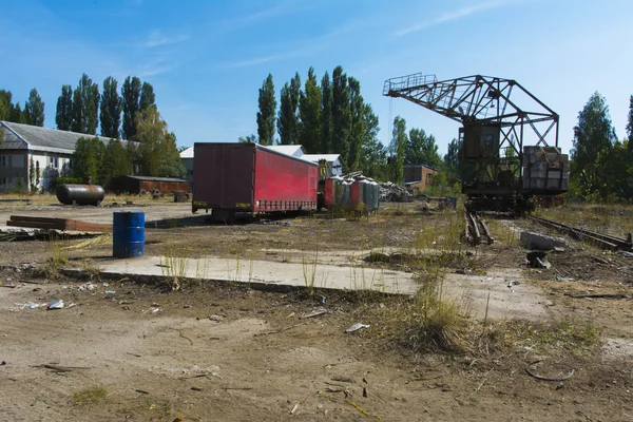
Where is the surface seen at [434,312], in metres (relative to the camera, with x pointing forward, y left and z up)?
(4.65, -1.17, -1.01)

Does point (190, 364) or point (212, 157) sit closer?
point (190, 364)

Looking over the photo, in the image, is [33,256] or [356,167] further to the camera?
[356,167]

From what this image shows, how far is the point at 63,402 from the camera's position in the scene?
343 cm

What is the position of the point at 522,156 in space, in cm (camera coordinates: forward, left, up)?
(2616, -1151, 303)

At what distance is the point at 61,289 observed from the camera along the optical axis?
6730 mm

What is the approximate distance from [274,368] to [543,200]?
3150cm

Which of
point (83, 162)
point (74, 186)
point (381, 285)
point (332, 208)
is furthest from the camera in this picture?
point (83, 162)

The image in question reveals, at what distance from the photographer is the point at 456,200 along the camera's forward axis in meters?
38.2

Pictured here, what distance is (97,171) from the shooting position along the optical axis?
5347 cm

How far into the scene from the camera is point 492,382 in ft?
12.6

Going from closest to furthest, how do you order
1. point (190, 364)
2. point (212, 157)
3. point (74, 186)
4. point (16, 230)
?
point (190, 364), point (16, 230), point (212, 157), point (74, 186)

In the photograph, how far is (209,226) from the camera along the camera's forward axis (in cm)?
1761

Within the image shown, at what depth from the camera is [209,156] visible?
724 inches

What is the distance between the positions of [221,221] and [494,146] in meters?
18.3

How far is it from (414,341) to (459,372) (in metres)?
0.61

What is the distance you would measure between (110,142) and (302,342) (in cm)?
5830

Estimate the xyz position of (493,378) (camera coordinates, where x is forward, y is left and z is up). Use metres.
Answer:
(3.91, -1.47, -1.39)

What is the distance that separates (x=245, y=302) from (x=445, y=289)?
2697 mm

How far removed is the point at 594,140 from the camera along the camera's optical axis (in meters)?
65.8

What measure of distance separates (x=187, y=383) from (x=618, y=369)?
11.9 ft

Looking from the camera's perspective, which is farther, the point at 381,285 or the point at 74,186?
the point at 74,186

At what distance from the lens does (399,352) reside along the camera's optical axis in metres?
4.41
